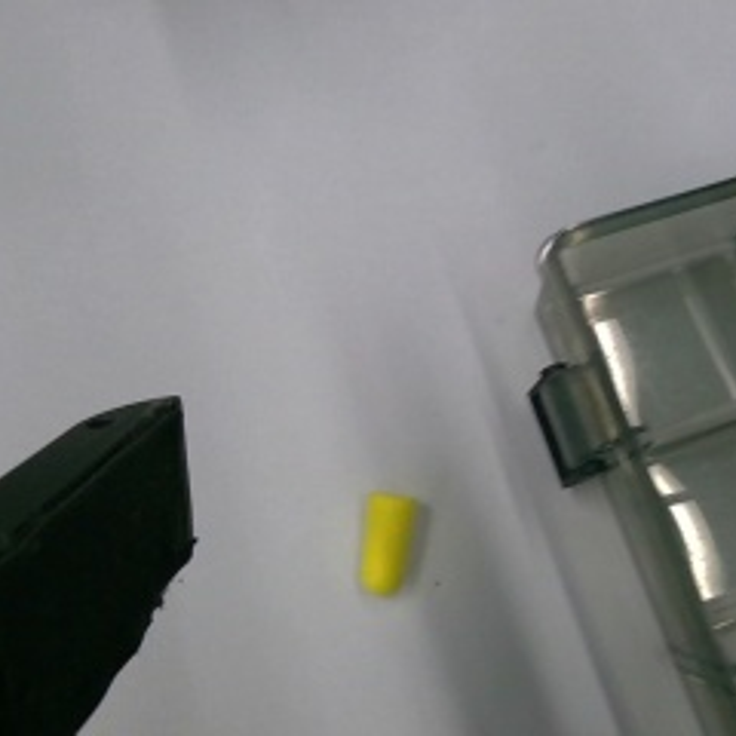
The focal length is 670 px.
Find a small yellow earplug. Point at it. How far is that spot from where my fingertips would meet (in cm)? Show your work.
Where the fingertips would meet: at (499, 406), depth ~ 11.2 cm
Small yellow earplug: at (391, 510), depth ~ 16.2 cm
Forward = object depth - fingertip depth = 16.2 - 11.2 = 5.0 cm
Right of the fingertips ~ -2.2 cm
Down from the fingertips ~ 2.8 cm
Distance = sqrt(forward**2 + right**2 + down**2) = sqrt(5.0**2 + (-2.2)**2 + 2.8**2) = 6.1 cm
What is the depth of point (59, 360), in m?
0.186
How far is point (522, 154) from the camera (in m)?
0.204
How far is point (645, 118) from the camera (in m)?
0.208
